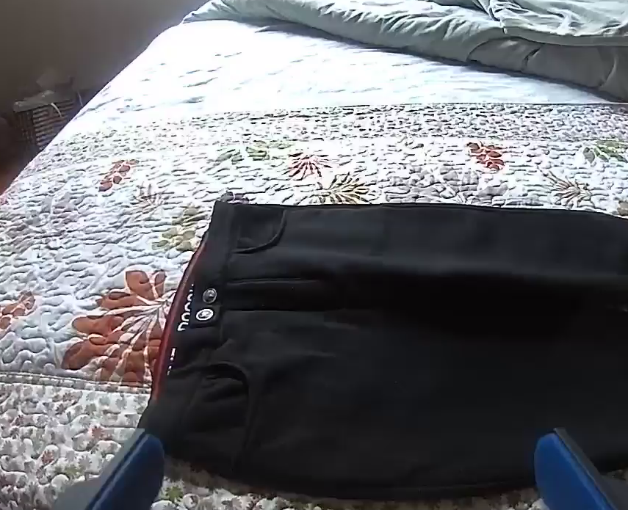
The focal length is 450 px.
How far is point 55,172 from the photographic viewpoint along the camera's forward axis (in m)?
0.772

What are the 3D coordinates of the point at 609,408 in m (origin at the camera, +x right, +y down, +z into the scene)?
(0.262, 0.130, 0.322)

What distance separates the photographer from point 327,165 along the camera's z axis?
67.2 centimetres

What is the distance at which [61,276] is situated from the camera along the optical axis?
52.2 centimetres

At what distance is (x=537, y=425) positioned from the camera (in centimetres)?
32.2

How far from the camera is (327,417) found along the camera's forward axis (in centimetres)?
34.4

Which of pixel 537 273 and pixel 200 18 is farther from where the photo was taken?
pixel 200 18

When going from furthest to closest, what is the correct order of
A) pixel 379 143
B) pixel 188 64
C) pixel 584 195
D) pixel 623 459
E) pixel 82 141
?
pixel 188 64 > pixel 82 141 > pixel 379 143 > pixel 584 195 > pixel 623 459

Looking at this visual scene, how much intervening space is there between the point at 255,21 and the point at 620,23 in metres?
1.136

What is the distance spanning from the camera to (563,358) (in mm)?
367

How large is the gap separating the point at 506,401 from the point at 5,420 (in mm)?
492

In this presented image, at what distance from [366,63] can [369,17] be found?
0.745 feet

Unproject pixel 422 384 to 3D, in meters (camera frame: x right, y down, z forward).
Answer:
(0.092, 0.108, 0.363)

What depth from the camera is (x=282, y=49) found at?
1.210 m

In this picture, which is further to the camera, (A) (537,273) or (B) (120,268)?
(B) (120,268)

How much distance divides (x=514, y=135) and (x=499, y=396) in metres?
0.538

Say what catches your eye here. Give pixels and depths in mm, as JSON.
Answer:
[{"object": "floral quilt", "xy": [54, 285], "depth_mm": 510}]

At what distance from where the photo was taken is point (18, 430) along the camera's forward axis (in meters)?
0.356
